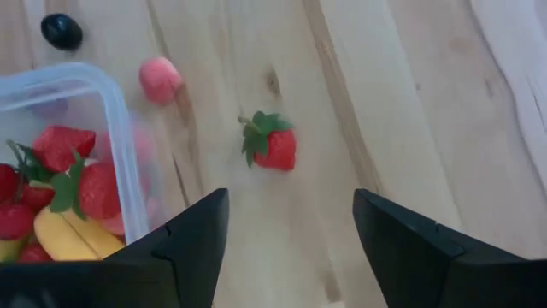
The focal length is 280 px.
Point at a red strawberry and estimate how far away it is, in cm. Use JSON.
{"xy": [60, 139], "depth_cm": 17.7}
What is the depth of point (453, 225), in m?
0.180
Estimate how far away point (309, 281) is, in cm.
18.6
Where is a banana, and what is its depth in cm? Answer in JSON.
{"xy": [74, 239], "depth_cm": 16.1}
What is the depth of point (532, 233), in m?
0.175
